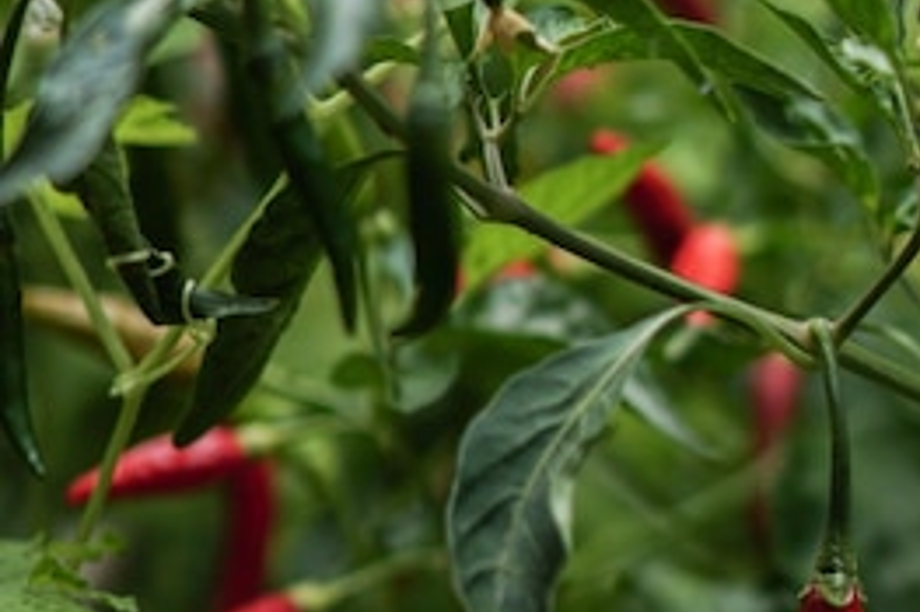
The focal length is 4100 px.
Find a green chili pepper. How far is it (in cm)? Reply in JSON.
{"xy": [306, 162], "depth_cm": 64.6}
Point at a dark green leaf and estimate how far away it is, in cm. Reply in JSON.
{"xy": [533, 484], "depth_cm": 70.3}
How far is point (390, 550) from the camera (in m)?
0.916
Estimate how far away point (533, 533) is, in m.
0.698
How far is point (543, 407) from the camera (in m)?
0.715
